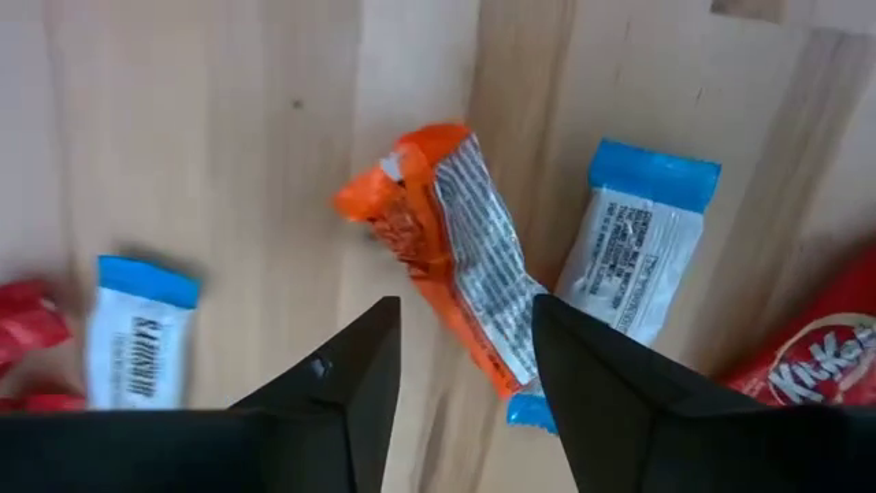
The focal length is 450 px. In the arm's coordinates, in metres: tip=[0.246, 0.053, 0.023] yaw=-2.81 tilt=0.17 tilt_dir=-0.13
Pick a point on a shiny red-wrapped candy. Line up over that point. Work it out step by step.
Shiny red-wrapped candy: at (821, 359)
Where the gripper would land: (479, 307)
Offset right in the picture ~ 0.093 m
Offset up in the picture ~ -0.015 m
Picture right, in the arm's axes = (cos(yaw), sin(yaw)) = (cos(-2.81), sin(-2.81)) = (-0.946, -0.326)
Picture up, in the arm's axes = (-sin(yaw), cos(yaw)) = (0.326, -0.946)
Move = offset right * picture right + offset up * picture up = 0.093 * (-0.946, -0.326) + (-0.015) * (0.326, -0.946) = (-0.093, -0.016) m
Goal = tip + move = (0.246, 0.053) + (-0.093, -0.016) = (0.153, 0.037) m
Length of the move = sqrt((-0.093)**2 + (-0.016)**2) = 0.094 m
Already lined up (within 0.02 m)? 0.094 >= 0.02, so no
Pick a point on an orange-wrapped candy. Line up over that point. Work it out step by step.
Orange-wrapped candy: at (448, 269)
Where the gripper would land: (479, 307)
Offset right in the picture ~ -0.008 m
Offset up in the picture ~ 0.010 m
Picture right, in the arm's axes = (cos(yaw), sin(yaw)) = (cos(-2.81), sin(-2.81)) = (-0.946, -0.326)
Picture up, in the arm's axes = (-sin(yaw), cos(yaw)) = (0.326, -0.946)
Move = offset right * picture right + offset up * picture up = -0.008 * (-0.946, -0.326) + 0.010 * (0.326, -0.946) = (0.011, -0.007) m
Goal = tip + move = (0.246, 0.053) + (0.011, -0.007) = (0.257, 0.046) m
Length of the move = sqrt(0.011**2 + (-0.007)**2) = 0.013 m
Already lined up (within 0.02 m)? 0.013 < 0.02, so yes
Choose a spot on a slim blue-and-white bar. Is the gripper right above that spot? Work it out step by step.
Slim blue-and-white bar: at (633, 243)
Where the gripper would land: (479, 307)
Offset right in the picture ~ 0.040 m
Offset up in the picture ~ 0.015 m
Picture right, in the arm's axes = (cos(yaw), sin(yaw)) = (cos(-2.81), sin(-2.81)) = (-0.946, -0.326)
Picture up, in the arm's axes = (-sin(yaw), cos(yaw)) = (0.326, -0.946)
Move = offset right * picture right + offset up * picture up = 0.040 * (-0.946, -0.326) + 0.015 * (0.326, -0.946) = (-0.033, -0.027) m
Goal = tip + move = (0.246, 0.053) + (-0.033, -0.027) = (0.213, 0.026) m
Length of the move = sqrt((-0.033)**2 + (-0.027)**2) = 0.043 m
Lined up (within 0.02 m)? 0.043 >= 0.02, so no
